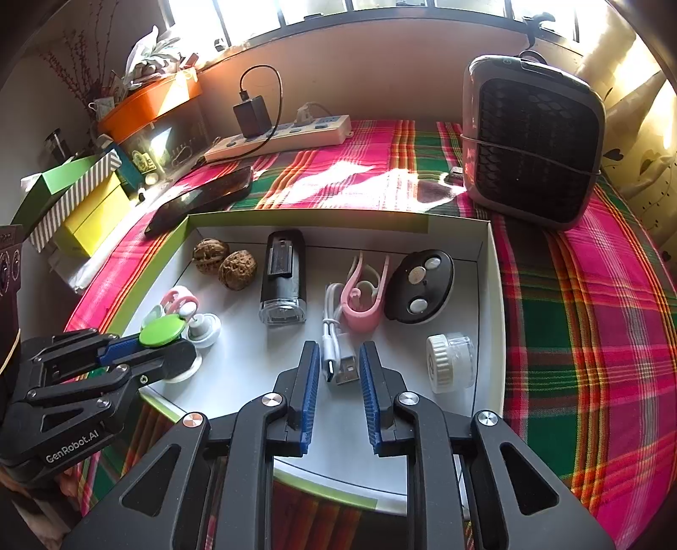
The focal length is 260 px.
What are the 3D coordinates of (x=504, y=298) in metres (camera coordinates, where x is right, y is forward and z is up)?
(0.105, 0.138, -0.009)

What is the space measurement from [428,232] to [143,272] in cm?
21.1

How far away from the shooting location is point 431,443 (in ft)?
0.19

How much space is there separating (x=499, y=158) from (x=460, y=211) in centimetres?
5.9

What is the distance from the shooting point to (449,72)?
29.6cm

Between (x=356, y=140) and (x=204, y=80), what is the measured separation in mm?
436

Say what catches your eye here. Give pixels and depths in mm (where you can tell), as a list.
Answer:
- heater (531, 140): 119 mm
- pink clip (364, 296): 144 mm
- black bottle (282, 275): 151 mm
- white jar (449, 364): 96 mm
- black key fob (419, 286): 131 mm
- white USB cable (334, 334)

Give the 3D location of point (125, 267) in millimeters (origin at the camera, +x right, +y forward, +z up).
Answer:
(-267, 251, 21)

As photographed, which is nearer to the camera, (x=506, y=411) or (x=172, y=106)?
(x=506, y=411)

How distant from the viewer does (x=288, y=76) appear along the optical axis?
1.267 ft

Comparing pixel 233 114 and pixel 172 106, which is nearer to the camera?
pixel 172 106

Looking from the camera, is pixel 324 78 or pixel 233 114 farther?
pixel 233 114

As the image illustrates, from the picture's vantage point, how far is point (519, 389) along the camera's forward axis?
103 millimetres

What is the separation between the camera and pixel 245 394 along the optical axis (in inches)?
5.14

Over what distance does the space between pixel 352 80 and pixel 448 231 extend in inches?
15.94

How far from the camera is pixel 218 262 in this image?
0.610ft

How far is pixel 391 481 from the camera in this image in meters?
0.09

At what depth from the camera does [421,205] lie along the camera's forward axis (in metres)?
0.21
